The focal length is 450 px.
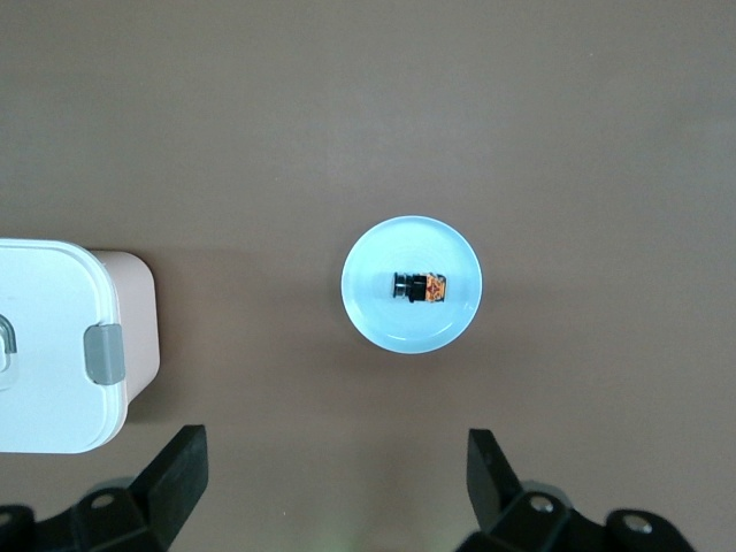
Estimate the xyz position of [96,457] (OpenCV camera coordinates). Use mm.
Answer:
(-414, 270, 663)

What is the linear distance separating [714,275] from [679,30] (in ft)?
1.03

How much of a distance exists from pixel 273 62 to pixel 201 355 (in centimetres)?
40.8

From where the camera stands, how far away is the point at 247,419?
0.64 meters

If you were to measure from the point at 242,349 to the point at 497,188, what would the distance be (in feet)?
1.35

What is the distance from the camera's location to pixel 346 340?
0.62m

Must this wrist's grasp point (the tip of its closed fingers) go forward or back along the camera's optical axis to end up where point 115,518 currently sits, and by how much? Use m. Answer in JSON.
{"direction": "back", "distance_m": 0.063}

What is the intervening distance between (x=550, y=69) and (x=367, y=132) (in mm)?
242

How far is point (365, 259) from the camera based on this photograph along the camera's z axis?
0.59 m

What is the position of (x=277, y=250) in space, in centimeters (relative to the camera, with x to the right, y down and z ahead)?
(-12.6, -3.7, 60.3)

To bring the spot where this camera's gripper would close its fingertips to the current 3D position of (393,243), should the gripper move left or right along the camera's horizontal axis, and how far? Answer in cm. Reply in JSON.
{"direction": "right", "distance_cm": 4.1}

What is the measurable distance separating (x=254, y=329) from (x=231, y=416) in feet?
0.45

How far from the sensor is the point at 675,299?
59.4 centimetres

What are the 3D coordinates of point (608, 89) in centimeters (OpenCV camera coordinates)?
(29.9, -23.7, 55.4)

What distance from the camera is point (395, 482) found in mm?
651

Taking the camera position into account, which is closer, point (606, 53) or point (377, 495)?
point (606, 53)

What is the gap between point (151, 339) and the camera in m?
0.59

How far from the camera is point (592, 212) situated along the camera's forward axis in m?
0.58

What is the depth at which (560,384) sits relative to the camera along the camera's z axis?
0.62m

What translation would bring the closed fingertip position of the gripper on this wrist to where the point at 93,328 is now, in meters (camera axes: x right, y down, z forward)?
(-0.279, -0.007, 0.298)

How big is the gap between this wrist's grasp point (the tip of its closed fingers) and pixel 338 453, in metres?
0.52

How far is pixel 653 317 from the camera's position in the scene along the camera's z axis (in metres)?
0.60

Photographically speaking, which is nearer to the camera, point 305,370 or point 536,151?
point 536,151

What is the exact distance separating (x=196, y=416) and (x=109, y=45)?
51.5cm
